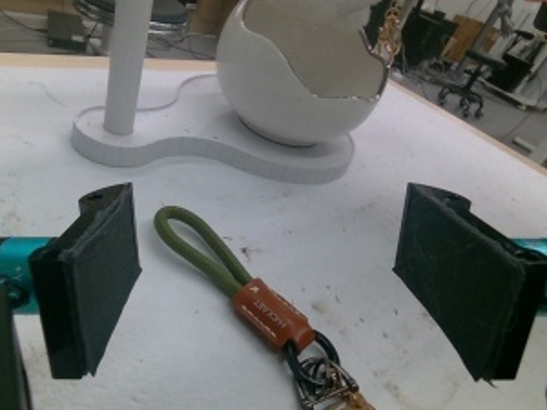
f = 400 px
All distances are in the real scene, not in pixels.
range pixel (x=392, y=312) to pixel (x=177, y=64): 34.6 cm
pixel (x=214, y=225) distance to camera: 23.8 cm
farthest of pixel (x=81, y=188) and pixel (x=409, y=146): pixel (x=409, y=146)
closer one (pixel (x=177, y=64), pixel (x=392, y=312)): pixel (x=392, y=312)
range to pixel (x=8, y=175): 20.6 cm
